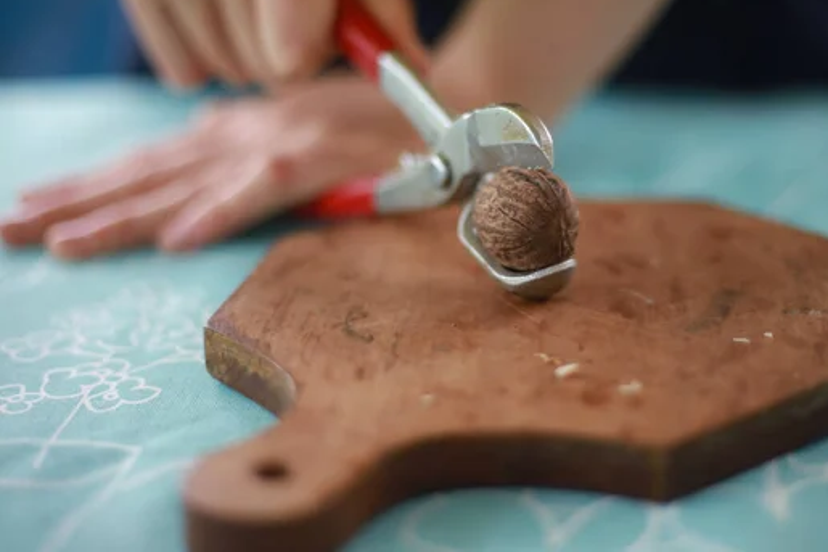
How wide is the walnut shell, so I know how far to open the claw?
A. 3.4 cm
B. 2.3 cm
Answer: A. 3.4 cm
